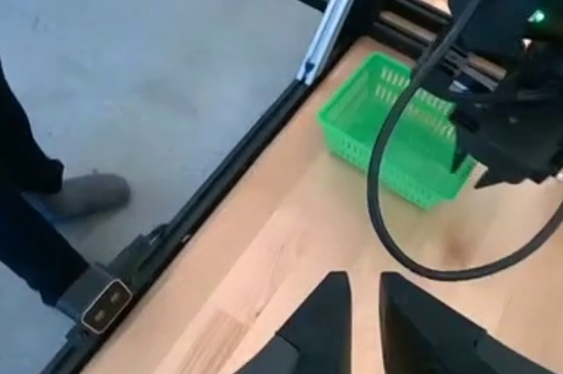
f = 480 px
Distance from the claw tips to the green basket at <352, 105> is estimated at seventeen inches.
